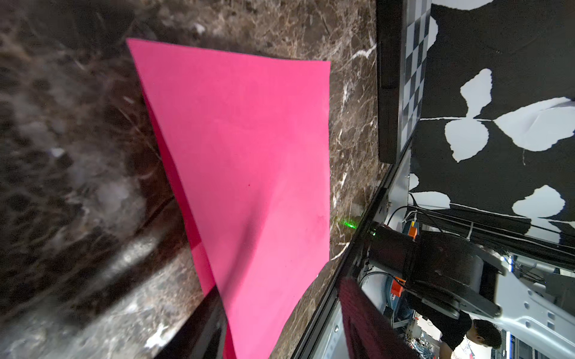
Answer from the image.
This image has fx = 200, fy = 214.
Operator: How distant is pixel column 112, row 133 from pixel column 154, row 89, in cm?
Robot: about 2.3 cm
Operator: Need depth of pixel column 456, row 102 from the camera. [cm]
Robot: about 42.4 cm
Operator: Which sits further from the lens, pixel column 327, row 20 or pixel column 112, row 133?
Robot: pixel column 327, row 20
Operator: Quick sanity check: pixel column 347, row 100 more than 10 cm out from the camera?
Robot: yes
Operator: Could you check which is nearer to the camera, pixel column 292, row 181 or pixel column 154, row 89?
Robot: pixel column 154, row 89
